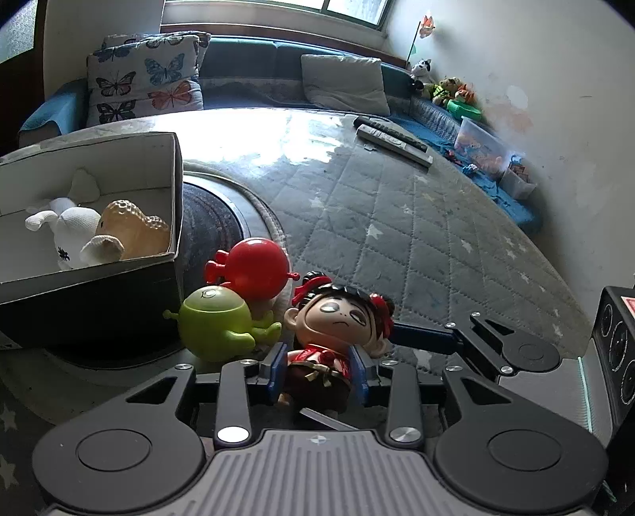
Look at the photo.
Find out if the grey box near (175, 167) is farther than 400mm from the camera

No

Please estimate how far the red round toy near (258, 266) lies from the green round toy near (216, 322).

Approximately 5.5cm

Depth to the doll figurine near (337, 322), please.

Approximately 16.2cm

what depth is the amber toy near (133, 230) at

Approximately 17.0cm

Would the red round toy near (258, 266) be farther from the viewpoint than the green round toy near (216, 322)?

Yes

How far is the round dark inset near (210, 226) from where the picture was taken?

Approximately 26.9cm

